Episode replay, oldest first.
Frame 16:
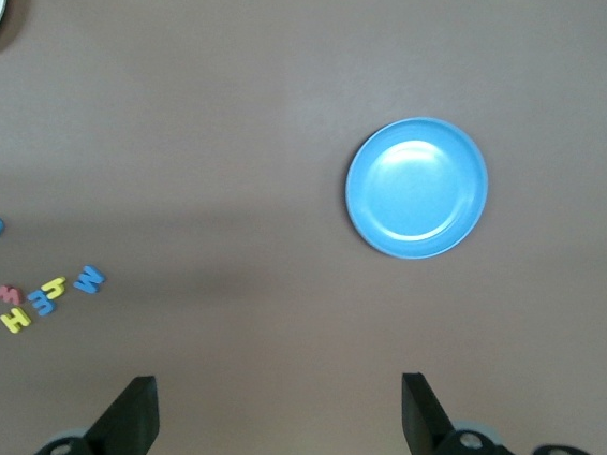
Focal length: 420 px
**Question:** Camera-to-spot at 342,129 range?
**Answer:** 58.3 cm.

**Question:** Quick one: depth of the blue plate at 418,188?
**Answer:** 59.6 cm.

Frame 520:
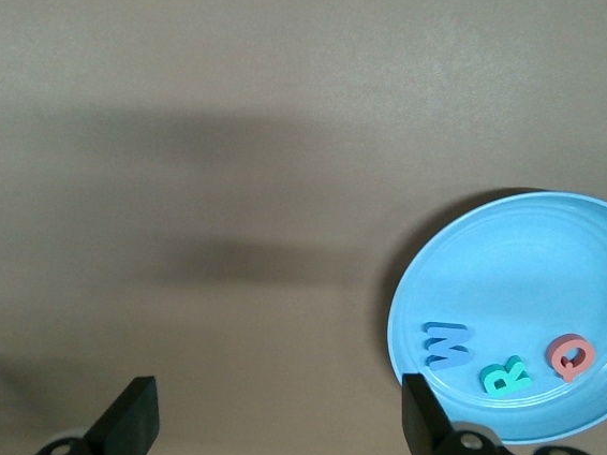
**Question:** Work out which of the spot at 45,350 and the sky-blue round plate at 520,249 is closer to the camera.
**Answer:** The sky-blue round plate at 520,249.

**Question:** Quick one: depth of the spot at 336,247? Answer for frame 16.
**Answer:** 61.3 cm.

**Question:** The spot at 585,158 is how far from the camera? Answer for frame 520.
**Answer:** 27.6 cm.

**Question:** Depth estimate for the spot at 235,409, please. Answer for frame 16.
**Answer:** 65.8 cm.

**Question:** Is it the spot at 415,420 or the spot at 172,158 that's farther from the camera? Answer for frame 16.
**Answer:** The spot at 172,158.

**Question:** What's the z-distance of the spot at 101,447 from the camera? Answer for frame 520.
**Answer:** 11.1 cm.

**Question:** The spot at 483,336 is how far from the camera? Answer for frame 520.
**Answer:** 31.1 cm.

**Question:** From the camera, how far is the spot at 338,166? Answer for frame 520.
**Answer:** 28.6 cm.

